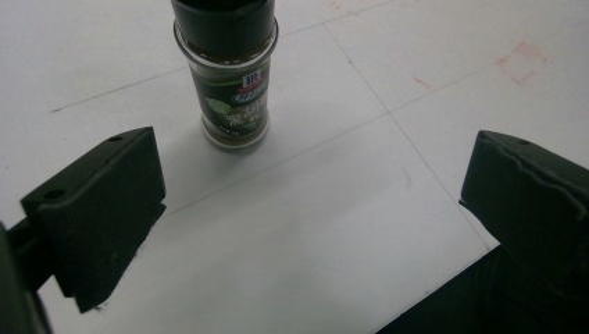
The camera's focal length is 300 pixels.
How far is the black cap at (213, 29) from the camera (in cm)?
11.0
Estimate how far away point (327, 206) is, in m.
0.179
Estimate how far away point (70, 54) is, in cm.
20.0
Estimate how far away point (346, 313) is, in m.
0.157
